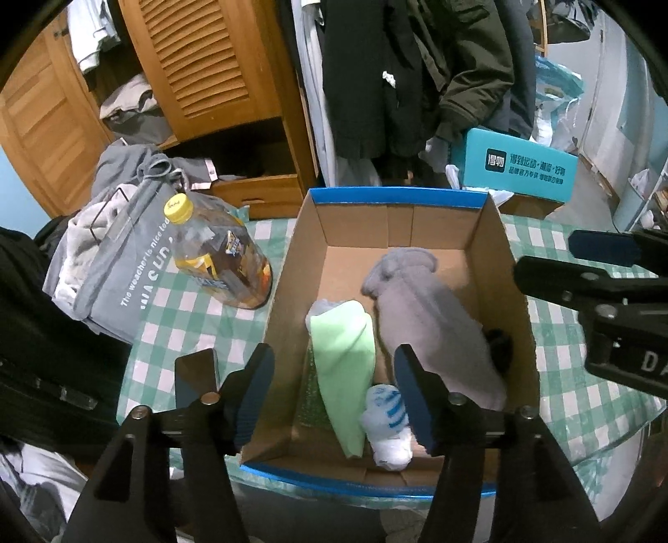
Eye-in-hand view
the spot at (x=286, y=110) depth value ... 57 cm.
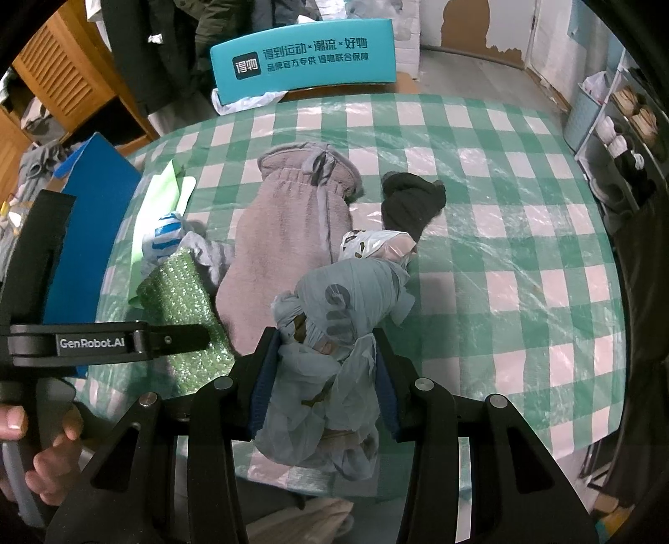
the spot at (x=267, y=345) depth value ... 10 cm.
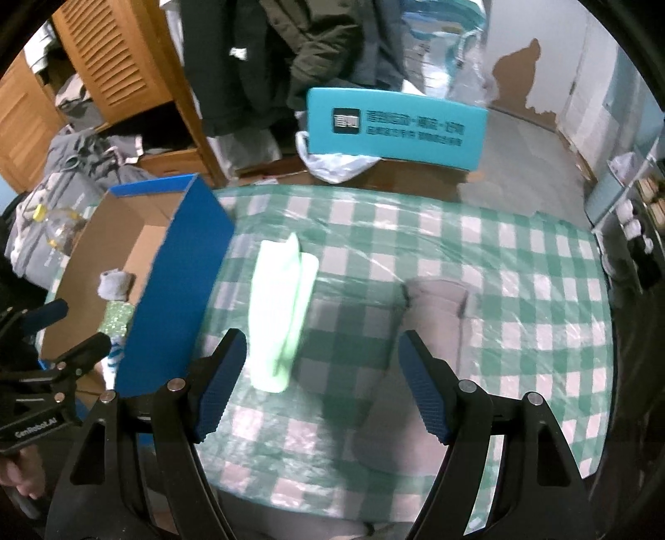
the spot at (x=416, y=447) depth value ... 19 cm.
